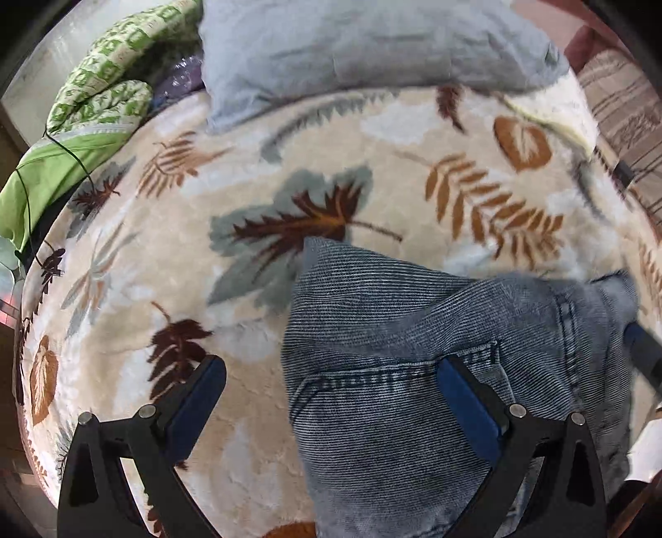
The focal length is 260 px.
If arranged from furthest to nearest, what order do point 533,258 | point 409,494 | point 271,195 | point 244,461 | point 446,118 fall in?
point 446,118, point 271,195, point 533,258, point 244,461, point 409,494

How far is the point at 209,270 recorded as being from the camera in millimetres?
185

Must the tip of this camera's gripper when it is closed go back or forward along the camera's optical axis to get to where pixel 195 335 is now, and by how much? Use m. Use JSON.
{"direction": "forward", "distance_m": 0.031}

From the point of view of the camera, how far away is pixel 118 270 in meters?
0.193

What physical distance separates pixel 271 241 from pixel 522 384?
7.52 inches

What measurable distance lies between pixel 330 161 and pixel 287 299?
0.473 feet

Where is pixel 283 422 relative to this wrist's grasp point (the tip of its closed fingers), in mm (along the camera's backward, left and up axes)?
(-5, 28, -48)

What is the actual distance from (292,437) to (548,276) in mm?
225

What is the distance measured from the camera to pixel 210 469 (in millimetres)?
121

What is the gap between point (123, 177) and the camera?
0.906ft

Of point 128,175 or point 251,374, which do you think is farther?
point 128,175

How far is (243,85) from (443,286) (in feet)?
1.115

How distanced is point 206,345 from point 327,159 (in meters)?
0.198

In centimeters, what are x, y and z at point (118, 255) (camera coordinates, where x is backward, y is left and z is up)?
(-20.2, 22.7, 3.1)

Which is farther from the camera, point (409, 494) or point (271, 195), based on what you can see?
point (271, 195)

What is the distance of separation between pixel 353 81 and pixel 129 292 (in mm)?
375

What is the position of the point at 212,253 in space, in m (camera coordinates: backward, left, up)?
(-0.193, 0.097, 0.026)

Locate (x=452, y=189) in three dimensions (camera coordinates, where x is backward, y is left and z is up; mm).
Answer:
(-201, -111, 86)

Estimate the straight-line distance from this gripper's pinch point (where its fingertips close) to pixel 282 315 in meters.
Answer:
0.048

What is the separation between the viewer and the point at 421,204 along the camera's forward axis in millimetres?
196

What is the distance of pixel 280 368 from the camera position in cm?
15.0

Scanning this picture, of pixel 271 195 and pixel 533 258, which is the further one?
pixel 271 195

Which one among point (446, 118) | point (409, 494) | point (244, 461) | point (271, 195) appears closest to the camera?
point (409, 494)

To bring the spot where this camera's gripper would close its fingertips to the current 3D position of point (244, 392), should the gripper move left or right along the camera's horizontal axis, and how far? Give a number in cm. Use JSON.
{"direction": "left", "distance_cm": 5.4}

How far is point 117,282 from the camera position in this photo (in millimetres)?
186

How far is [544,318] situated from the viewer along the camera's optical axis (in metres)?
0.099

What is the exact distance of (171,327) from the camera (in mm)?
165
